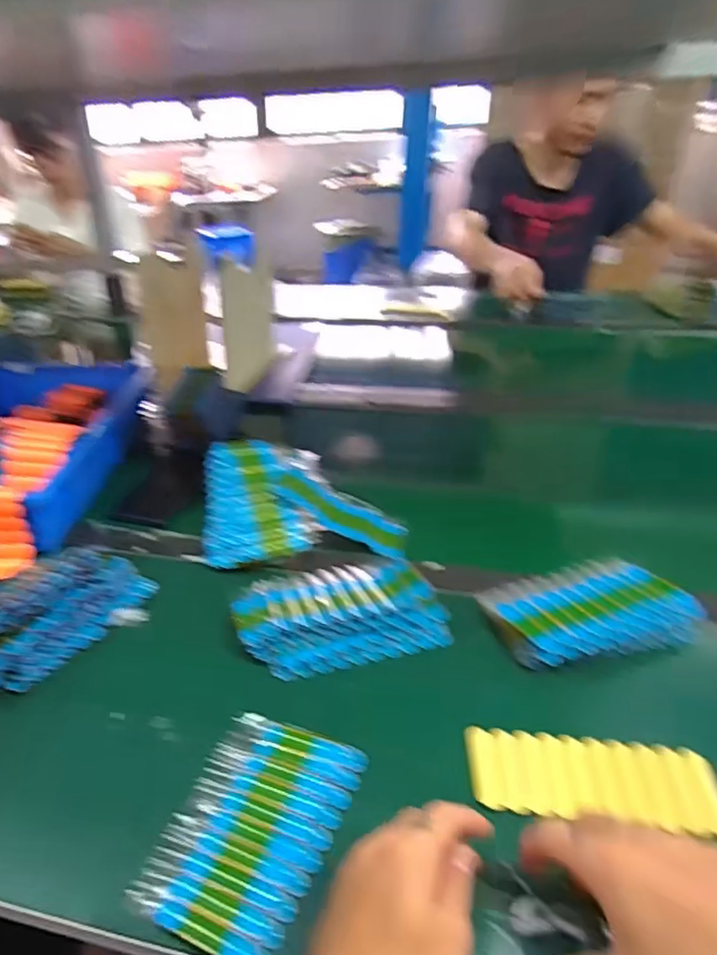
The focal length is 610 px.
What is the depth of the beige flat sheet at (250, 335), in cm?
99.9
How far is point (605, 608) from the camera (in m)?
0.510
